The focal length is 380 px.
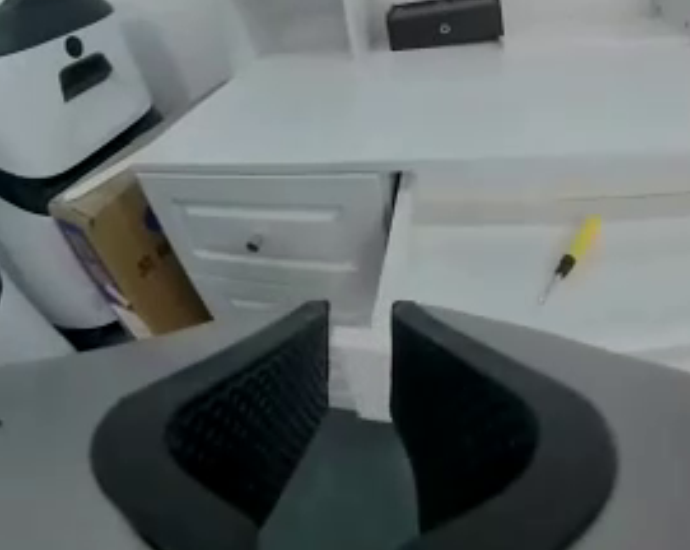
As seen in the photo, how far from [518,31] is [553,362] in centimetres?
83.6

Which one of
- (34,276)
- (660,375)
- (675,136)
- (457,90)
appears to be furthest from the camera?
(34,276)

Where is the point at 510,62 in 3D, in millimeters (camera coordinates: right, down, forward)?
(290, -346, 549)

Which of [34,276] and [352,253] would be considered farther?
[34,276]

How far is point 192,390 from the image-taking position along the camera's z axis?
0.235ft

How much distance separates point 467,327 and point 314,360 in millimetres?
43

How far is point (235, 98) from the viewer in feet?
2.110

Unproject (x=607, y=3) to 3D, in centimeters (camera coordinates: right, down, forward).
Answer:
(60.5, -55.7, 59.8)

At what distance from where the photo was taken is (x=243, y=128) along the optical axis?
54.3 centimetres

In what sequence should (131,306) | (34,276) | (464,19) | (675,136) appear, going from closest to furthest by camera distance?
(675,136) → (464,19) → (131,306) → (34,276)

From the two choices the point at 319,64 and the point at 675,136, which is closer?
the point at 675,136

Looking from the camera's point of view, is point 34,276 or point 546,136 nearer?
point 546,136

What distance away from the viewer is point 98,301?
0.940 meters

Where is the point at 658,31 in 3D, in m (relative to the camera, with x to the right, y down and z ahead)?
(0.647, -0.432, 0.524)

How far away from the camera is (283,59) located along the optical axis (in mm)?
764

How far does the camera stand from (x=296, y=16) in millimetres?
797

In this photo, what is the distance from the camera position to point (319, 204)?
48.7 centimetres

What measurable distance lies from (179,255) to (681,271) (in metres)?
0.736

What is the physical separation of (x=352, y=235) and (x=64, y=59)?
769 millimetres

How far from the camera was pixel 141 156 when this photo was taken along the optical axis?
54.0 cm

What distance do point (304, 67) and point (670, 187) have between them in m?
0.690

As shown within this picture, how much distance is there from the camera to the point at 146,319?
799 millimetres

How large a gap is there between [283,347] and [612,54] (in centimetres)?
73.2
